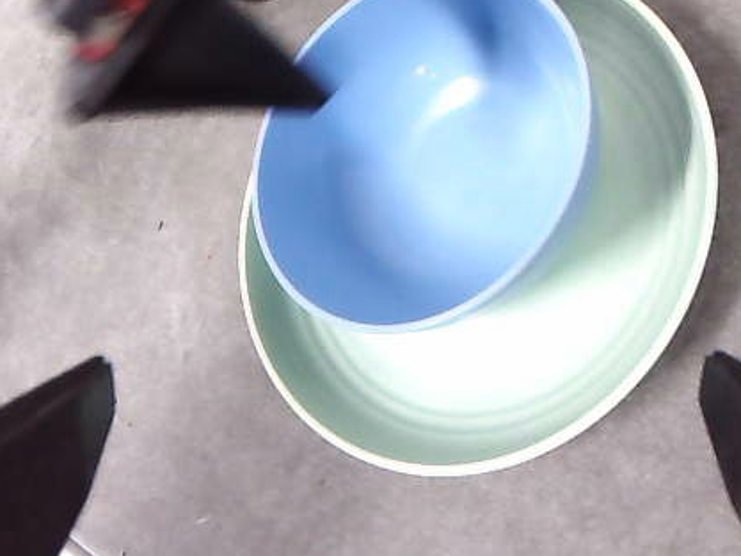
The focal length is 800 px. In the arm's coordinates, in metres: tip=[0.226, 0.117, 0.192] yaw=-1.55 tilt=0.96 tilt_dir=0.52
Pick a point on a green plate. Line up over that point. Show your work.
Green plate: at (631, 279)
Spot straight below the gripper: (708, 474)
Error right in the image ≈ -0.015 m
Error up in the image ≈ 0.064 m
Image right, in the arm's axes = (cos(yaw), sin(yaw)) = (cos(-1.55), sin(-1.55)) = (0.021, -1.000)
Image up, in the arm's axes = (-sin(yaw), cos(yaw)) = (1.000, 0.021)
Move = error right · image right + error up · image up = -0.015 · (0.021, -1.000) + 0.064 · (1.000, 0.021) = (0.064, 0.016) m
Target = tip + move = (0.226, 0.117) + (0.064, 0.016) = (0.290, 0.133) m
Length of the move = √(0.064² + 0.016²) = 0.066 m
Lined up already (within 0.02 m)? 0.066 ≥ 0.02, so no
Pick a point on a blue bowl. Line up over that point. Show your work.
Blue bowl: at (427, 142)
Spot straight below the gripper: (708, 474)
Error right in the image ≈ -0.093 m
Error up in the image ≈ 0.136 m
Image right, in the arm's axes = (cos(yaw), sin(yaw)) = (cos(-1.55), sin(-1.55)) = (0.021, -1.000)
Image up, in the arm's axes = (-sin(yaw), cos(yaw)) = (1.000, 0.021)
Move = error right · image right + error up · image up = -0.093 · (0.021, -1.000) + 0.136 · (1.000, 0.021) = (0.134, 0.096) m
Target = tip + move = (0.226, 0.117) + (0.134, 0.096) = (0.360, 0.213) m
Length of the move = √(0.134² + 0.096²) = 0.165 m
Lined up already (within 0.02 m)? 0.165 ≥ 0.02, so no
